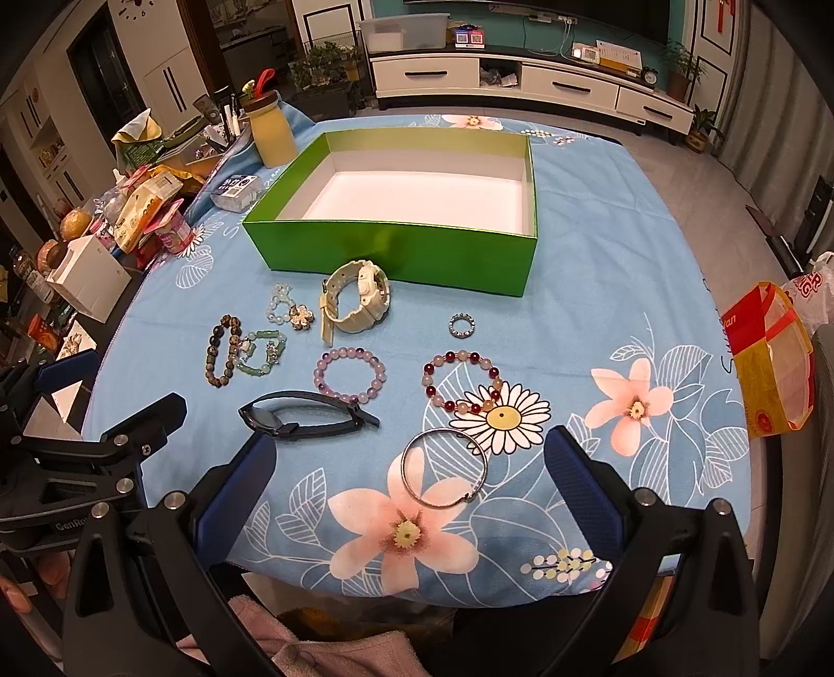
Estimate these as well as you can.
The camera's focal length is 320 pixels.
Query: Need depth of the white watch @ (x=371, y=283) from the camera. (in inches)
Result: 10.2 inches
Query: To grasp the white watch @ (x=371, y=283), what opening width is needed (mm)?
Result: 66 millimetres
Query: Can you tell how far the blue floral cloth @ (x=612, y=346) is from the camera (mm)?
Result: 249 millimetres
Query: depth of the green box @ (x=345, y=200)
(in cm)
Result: 38.5 centimetres
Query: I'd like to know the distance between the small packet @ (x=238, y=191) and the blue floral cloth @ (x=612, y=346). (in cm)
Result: 51.9 centimetres
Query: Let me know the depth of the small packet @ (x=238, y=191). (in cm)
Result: 39.7 centimetres
